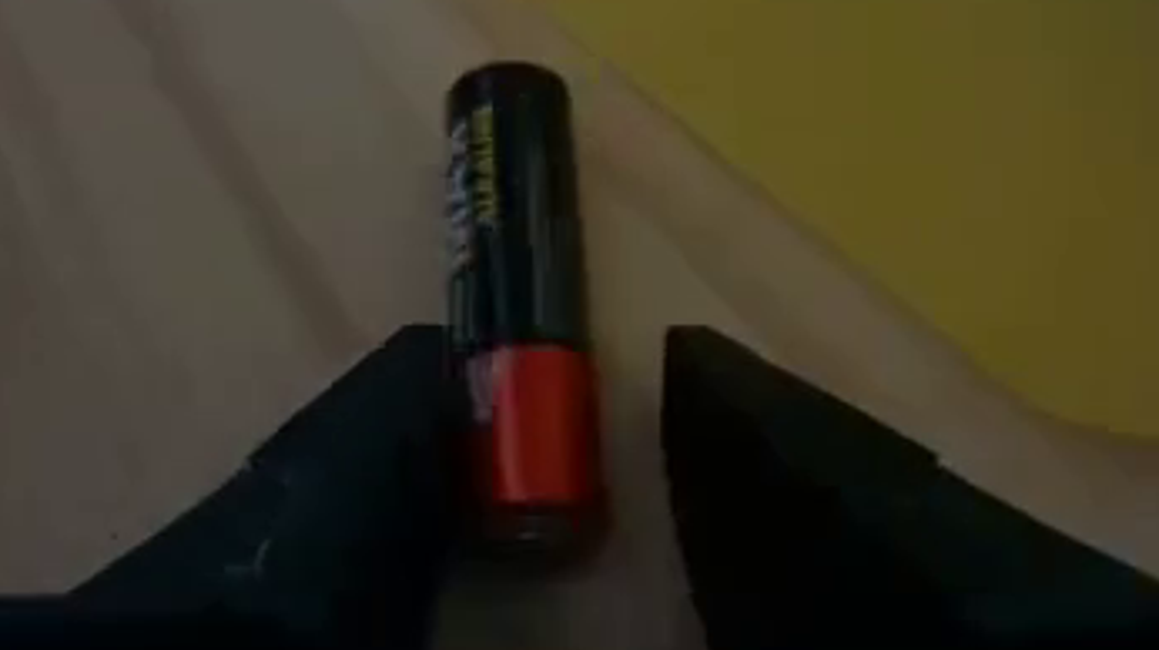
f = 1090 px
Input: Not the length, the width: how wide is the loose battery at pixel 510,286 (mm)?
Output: About 13 mm across.
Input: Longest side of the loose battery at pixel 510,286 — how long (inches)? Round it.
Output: That's around 2 in.
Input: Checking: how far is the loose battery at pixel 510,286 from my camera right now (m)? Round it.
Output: Around 0.10 m.
